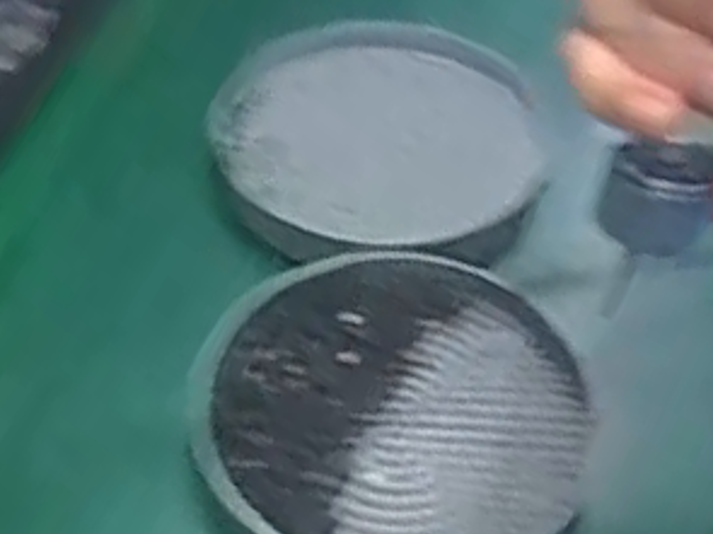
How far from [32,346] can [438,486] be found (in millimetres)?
138

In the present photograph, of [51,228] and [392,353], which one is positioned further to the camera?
[51,228]

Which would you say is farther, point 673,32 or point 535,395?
point 535,395

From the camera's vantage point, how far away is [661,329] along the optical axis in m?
0.393

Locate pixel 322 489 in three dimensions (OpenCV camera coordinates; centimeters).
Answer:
(-1.0, 6.2, 37.7)

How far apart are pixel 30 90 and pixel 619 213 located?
10.03 inches

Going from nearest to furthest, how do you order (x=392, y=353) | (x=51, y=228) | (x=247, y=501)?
(x=247, y=501), (x=392, y=353), (x=51, y=228)

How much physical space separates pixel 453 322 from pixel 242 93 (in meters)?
0.126

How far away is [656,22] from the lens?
0.934 feet

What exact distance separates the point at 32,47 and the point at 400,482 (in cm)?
22.8

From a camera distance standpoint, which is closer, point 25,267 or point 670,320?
point 670,320

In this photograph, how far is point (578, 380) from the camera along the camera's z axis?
1.331 ft

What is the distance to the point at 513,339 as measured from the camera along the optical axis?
414mm

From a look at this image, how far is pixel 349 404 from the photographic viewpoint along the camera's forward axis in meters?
0.399

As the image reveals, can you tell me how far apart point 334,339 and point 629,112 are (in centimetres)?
14.9

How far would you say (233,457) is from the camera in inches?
14.91

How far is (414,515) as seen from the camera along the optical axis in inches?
14.73

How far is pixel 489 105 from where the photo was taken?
495 mm

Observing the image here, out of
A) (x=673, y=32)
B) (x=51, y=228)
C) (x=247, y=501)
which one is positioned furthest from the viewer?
(x=51, y=228)

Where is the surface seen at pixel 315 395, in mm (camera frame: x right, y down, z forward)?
(-12, 38, 400)

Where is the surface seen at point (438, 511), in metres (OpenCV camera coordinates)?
(0.023, 0.068, 0.374)

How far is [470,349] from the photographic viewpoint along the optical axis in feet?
1.350
